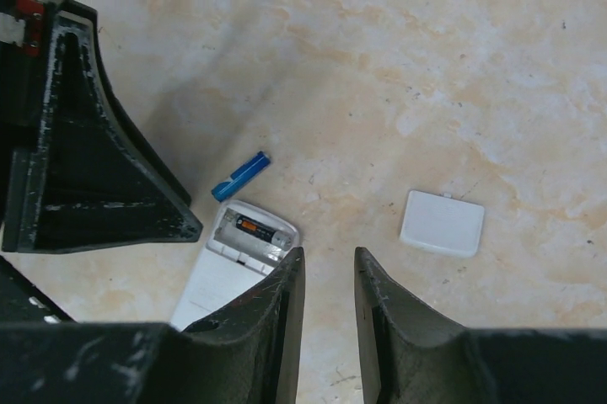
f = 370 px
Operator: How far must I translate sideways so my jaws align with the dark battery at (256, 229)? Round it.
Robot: It comes to 0.05m to the left.
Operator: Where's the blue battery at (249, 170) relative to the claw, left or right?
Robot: The answer is left.
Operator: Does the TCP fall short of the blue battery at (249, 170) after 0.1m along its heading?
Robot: No.
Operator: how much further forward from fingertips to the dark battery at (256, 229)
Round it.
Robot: Still 0.05m.
